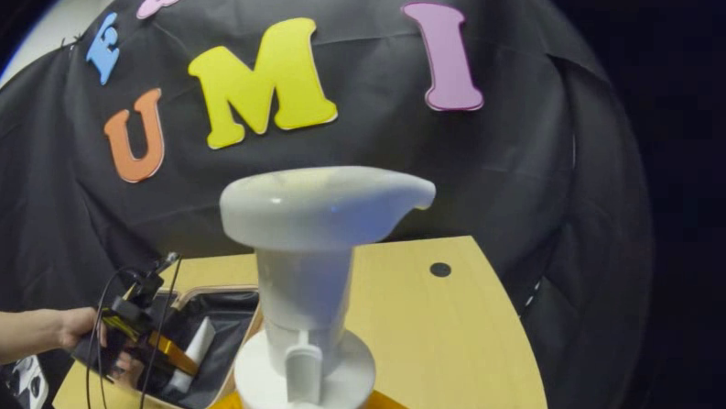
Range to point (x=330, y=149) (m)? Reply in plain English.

Maybe 0.747 m.

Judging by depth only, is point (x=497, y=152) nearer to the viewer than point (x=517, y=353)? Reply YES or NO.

NO

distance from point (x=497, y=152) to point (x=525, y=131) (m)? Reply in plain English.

roughly 0.118 m

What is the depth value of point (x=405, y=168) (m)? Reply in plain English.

It's roughly 0.759 m from the lens.

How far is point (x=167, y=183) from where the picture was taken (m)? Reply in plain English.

Somewhere near 0.797 m.

